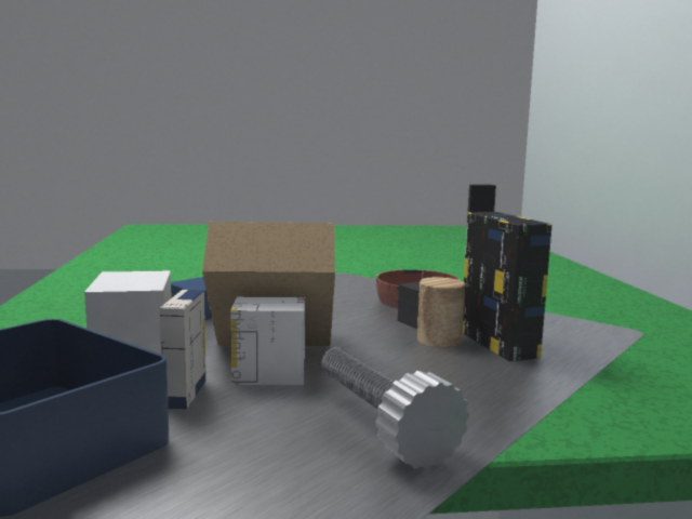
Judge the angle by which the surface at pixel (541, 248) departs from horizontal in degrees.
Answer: 90 deg
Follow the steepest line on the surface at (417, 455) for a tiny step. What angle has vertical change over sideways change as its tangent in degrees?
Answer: 90 deg
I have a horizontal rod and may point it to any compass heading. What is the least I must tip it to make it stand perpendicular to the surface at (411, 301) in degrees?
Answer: 0 deg
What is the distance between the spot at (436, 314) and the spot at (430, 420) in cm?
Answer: 20.1 centimeters
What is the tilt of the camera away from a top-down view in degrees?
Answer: 79 deg
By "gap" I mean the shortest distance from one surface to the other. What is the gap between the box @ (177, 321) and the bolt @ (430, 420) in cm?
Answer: 8.3 centimeters
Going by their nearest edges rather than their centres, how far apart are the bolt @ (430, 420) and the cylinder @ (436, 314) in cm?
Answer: 12.2 centimeters
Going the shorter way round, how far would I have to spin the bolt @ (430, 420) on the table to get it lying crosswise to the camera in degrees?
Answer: 60 deg
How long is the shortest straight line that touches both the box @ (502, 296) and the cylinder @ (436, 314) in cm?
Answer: 1.0 centimeters
